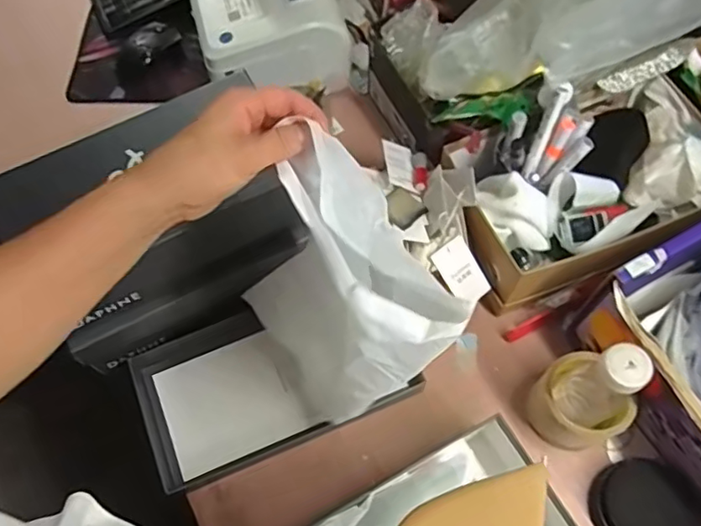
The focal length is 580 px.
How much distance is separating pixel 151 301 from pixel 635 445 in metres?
0.550

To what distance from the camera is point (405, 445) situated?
0.652m

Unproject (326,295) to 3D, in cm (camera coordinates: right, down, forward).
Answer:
(-2.8, 3.8, 63.4)

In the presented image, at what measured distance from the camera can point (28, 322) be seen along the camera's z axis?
37.0 cm

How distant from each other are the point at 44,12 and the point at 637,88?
1121mm

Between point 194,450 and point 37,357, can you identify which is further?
point 194,450

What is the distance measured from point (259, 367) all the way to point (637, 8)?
0.556 meters

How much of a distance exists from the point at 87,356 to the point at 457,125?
49.0 cm

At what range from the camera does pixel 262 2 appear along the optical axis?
81.2 cm

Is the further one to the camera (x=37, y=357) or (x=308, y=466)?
(x=308, y=466)

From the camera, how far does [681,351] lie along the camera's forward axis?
1.963ft

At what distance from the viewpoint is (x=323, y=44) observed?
30.79 inches

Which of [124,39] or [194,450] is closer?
[194,450]

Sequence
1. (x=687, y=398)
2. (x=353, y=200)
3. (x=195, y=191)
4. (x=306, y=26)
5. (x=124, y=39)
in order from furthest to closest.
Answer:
(x=124, y=39) > (x=306, y=26) > (x=687, y=398) > (x=353, y=200) > (x=195, y=191)

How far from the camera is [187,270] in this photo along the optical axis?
1.983 ft

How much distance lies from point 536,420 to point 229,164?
0.421m

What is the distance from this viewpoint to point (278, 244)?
2.097ft

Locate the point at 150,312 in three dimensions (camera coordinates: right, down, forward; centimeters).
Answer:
(-21.8, 5.6, 61.5)

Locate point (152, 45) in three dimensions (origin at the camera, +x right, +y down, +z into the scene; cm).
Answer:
(-30.5, -32.8, 89.3)

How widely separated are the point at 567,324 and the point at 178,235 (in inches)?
17.98

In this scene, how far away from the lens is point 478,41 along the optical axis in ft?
2.342

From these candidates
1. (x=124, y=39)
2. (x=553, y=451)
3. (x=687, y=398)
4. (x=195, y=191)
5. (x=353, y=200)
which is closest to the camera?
(x=195, y=191)

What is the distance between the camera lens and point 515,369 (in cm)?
67.4
